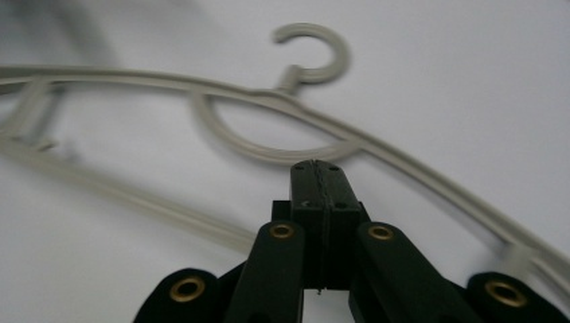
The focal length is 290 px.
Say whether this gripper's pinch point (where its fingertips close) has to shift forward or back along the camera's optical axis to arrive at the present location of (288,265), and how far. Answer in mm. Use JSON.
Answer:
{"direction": "back", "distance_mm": 54}

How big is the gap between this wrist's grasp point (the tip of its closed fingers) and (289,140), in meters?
0.085

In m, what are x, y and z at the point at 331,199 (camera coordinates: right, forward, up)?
(0.013, 0.080, -0.011)

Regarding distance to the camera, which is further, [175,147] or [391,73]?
[391,73]

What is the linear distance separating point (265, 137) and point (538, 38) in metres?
0.248

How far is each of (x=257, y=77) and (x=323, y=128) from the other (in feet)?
0.217

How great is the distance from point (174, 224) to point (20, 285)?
0.080m

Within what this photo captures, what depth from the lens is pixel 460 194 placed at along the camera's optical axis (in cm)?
17.8

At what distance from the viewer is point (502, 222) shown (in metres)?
0.169

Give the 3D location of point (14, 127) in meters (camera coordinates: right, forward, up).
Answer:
(-0.182, 0.196, 0.023)

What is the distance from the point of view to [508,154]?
19.2 centimetres

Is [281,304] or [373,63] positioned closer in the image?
[281,304]

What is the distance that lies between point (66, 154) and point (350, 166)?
0.183 m

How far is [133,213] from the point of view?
0.169 metres

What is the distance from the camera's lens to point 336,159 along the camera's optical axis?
18.9cm

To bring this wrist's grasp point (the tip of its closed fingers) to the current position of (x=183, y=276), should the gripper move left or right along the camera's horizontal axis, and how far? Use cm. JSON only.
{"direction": "left", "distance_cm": 2.9}

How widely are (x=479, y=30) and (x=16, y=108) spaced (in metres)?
0.367

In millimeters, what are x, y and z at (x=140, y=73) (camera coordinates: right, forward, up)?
(-108, 218, 66)

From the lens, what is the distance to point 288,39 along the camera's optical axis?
24.1 cm

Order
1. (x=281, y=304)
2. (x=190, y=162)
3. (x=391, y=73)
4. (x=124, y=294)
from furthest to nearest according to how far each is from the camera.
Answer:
(x=391, y=73), (x=190, y=162), (x=124, y=294), (x=281, y=304)

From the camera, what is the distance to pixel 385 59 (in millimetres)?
232

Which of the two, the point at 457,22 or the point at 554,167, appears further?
the point at 457,22

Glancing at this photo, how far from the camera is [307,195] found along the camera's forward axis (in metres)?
0.083

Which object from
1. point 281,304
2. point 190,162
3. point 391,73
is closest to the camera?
point 281,304

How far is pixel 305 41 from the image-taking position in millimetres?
241

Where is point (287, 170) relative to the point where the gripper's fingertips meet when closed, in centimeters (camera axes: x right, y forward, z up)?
(-0.7, 7.2, 0.1)

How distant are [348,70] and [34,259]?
0.762 ft
